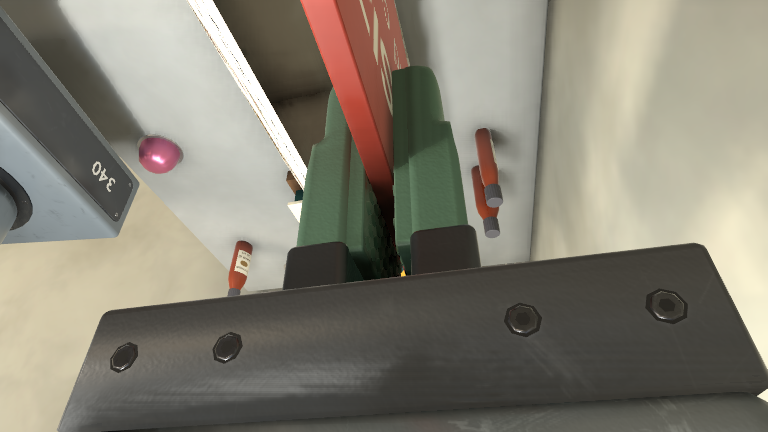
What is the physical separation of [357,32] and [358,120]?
0.015 metres

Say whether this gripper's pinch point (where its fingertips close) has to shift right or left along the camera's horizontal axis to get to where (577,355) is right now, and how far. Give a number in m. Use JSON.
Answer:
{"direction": "right", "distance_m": 0.021}

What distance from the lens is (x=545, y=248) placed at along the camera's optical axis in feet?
2.184

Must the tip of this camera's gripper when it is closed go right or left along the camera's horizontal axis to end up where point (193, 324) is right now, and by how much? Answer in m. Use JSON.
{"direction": "left", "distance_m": 0.033}

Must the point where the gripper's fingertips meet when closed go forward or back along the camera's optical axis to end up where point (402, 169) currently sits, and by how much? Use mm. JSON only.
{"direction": "back", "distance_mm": 36}

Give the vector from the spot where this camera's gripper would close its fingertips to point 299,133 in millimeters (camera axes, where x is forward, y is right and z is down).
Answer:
(366, -94, -64)

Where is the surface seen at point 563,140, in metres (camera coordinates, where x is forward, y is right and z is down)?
(0.472, 0.184, -0.077)

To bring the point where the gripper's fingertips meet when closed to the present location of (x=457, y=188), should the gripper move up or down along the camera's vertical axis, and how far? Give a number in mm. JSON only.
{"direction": "down", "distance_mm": 20}

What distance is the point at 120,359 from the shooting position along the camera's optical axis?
0.236 ft

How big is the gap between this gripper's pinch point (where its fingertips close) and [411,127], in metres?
0.031

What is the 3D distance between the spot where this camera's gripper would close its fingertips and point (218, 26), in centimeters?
10.2

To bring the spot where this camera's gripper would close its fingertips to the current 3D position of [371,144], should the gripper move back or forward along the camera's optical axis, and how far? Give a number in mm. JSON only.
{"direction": "back", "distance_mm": 42}

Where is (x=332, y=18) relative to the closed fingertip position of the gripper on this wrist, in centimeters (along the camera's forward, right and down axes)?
(-6.3, -1.1, -0.4)

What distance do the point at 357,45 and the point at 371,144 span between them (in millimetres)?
18

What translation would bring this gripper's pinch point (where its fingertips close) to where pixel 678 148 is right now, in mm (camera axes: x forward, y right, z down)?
(104, 146, -9)

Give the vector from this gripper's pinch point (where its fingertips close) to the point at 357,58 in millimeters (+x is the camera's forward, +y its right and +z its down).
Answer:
(-55, -7, -1)

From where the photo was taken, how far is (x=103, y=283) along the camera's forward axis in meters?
1.047

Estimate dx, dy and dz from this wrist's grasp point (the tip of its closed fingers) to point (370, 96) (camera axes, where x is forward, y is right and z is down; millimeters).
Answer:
(-48, -6, 4)

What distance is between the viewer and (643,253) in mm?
63

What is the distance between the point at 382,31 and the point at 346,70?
0.043 metres
